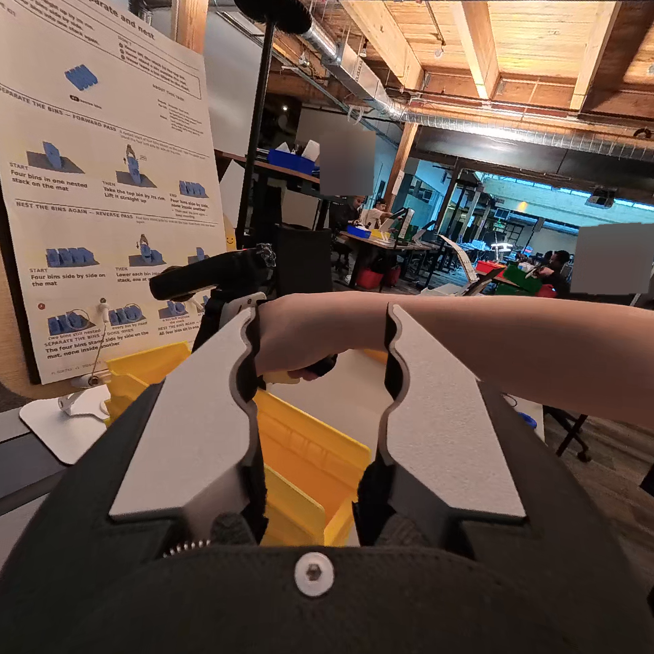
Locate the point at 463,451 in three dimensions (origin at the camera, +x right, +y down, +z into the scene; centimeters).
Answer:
(2.9, 2.7, 7.2)

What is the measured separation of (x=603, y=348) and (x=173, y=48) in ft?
2.050

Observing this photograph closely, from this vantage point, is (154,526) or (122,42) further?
(122,42)

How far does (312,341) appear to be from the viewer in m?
0.251

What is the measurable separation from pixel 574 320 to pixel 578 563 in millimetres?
207

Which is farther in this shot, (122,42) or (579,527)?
(122,42)

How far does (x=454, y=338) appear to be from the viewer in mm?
231

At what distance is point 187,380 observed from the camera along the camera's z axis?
0.092 m

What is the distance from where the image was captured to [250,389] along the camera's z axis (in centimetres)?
10.7

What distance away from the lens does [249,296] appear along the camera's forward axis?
12.30 inches

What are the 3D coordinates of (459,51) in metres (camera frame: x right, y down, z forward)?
(1.920, -3.954, 5.065)

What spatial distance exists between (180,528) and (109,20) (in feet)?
1.908

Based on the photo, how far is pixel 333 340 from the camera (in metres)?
0.250

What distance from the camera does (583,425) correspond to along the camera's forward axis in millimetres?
2668

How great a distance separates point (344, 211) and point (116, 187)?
15.537 feet

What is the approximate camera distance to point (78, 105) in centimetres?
38.4

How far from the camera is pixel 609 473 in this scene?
212.5 centimetres

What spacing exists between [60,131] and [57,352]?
0.238 meters

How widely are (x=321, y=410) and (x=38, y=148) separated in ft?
1.893

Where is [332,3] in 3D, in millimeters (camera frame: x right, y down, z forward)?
(71, -3993, 4358)
